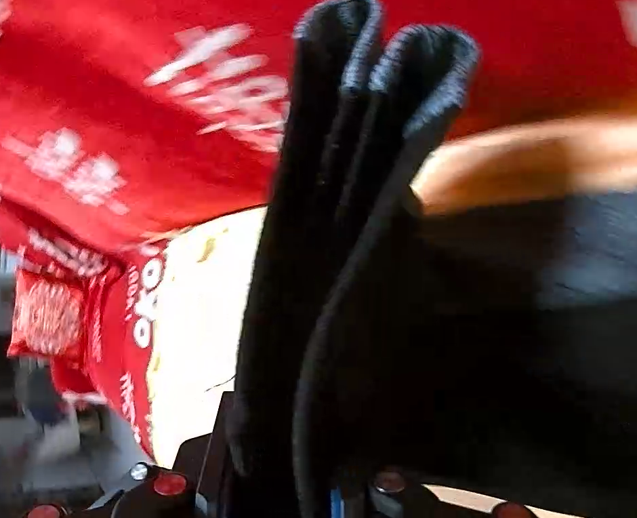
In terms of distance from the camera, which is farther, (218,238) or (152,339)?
(152,339)

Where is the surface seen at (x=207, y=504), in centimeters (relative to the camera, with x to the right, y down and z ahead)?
(-2.2, 5.0, 7.2)

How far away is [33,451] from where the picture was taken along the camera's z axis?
2824mm

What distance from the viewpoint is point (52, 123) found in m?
0.405

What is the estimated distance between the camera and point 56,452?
9.703 feet

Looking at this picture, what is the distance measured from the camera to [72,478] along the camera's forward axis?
3.015 metres

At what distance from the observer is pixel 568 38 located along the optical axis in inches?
6.70

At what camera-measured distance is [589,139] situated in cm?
21.4

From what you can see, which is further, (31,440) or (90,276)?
(31,440)

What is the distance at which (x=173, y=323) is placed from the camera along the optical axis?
68.7 centimetres

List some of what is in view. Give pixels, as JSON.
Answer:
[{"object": "pants", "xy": [418, 311]}, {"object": "red blanket", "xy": [147, 6]}]

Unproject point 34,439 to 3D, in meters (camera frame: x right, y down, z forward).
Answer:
(-2.490, 1.565, 2.830)

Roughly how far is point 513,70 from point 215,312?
19.15 inches

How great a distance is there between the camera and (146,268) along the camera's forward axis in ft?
2.819

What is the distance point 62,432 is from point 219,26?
3.906 meters

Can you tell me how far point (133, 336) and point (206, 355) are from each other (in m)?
0.421

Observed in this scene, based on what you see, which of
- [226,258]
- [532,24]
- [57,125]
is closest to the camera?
[532,24]

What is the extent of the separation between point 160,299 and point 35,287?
3.336 ft
